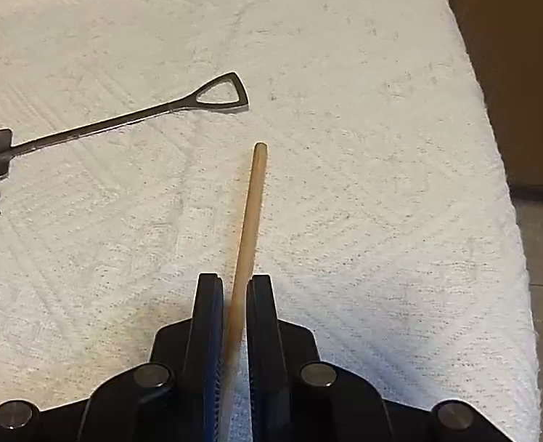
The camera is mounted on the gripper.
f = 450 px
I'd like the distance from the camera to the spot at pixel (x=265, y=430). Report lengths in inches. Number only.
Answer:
3.1
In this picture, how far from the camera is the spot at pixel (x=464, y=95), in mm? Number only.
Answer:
203
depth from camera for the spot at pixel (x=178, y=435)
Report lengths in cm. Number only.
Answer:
7.6
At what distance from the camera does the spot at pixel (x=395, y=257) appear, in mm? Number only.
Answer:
156
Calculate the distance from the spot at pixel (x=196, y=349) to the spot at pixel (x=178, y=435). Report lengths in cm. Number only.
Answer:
2.1
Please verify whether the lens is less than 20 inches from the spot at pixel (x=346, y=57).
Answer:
yes
